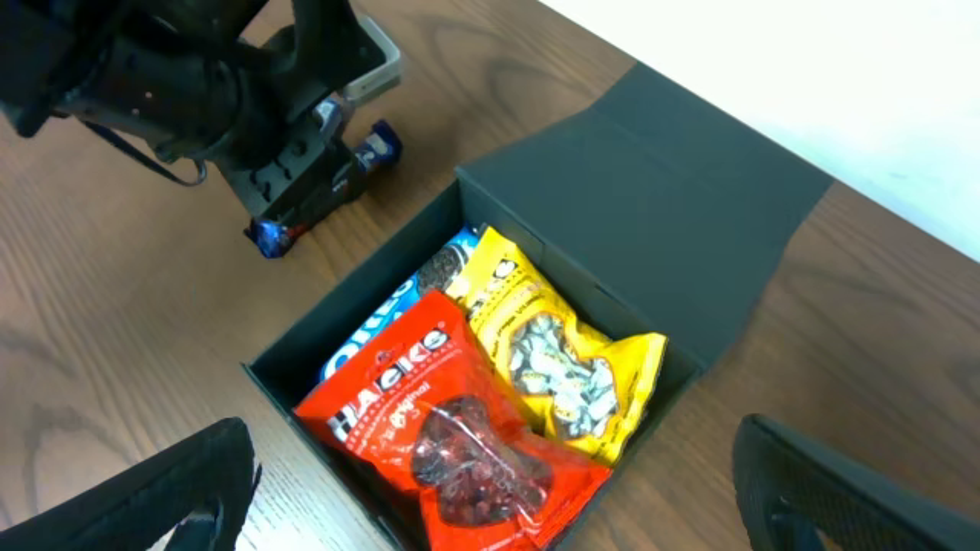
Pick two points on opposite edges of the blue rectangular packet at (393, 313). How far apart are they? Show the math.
True size: about 14.0 cm
Edge pixels: (321, 379), (477, 237)
Size in pixels = sqrt((477 - 321)^2 + (379 - 237)^2) = 211 px
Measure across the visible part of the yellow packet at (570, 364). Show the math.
True size: about 14.2 cm
Edge pixels: (449, 288), (643, 410)
Size in pixels = sqrt((643 - 449)^2 + (410 - 288)^2) = 229 px
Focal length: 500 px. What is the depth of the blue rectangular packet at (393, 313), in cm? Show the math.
Distance from the camera = focal length * true size / size in pixels = 500 * 14.0 / 211 = 33.2 cm
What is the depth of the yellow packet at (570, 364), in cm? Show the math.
Distance from the camera = focal length * true size / size in pixels = 500 * 14.2 / 229 = 31.0 cm
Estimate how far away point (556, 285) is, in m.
0.335
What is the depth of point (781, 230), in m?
0.395
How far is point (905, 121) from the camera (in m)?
0.373
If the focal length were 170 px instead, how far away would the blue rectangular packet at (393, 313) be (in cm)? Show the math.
Distance from the camera = focal length * true size / size in pixels = 170 * 14.0 / 211 = 11.3 cm
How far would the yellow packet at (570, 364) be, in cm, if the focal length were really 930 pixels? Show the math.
Distance from the camera = focal length * true size / size in pixels = 930 * 14.2 / 229 = 57.7 cm
